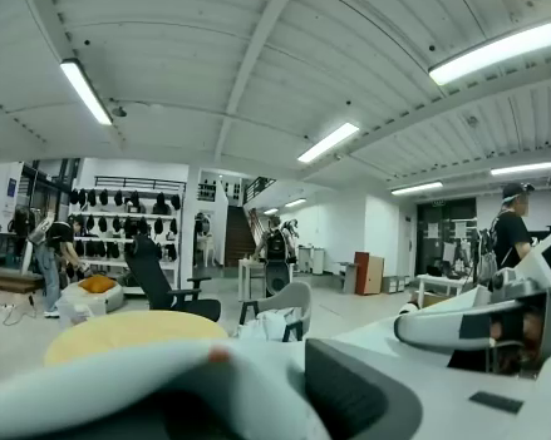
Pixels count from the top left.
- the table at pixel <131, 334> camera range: 19.5 inches
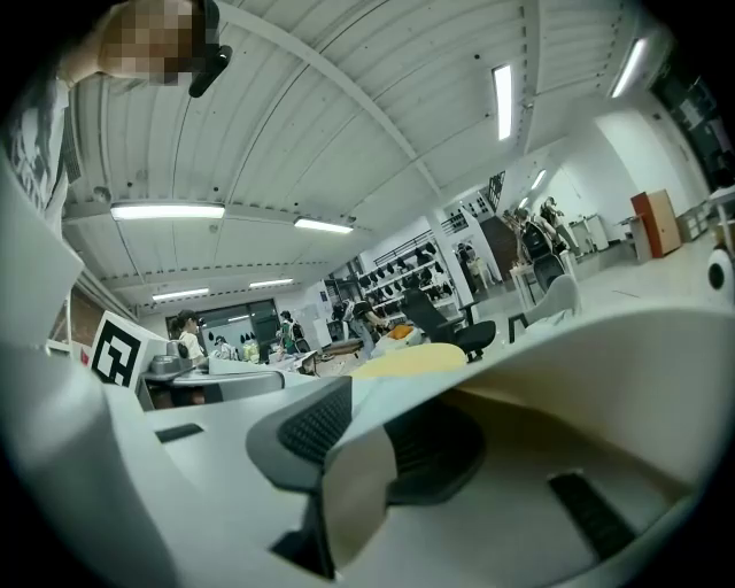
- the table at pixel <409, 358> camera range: 31.8 inches
